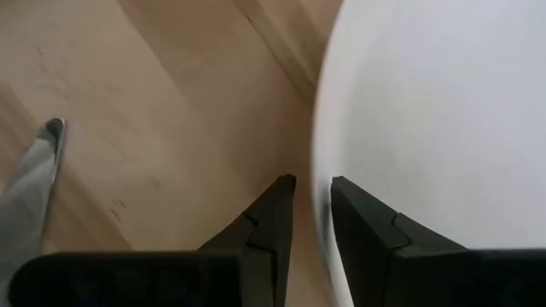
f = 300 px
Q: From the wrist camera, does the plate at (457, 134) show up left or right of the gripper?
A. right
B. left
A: A.
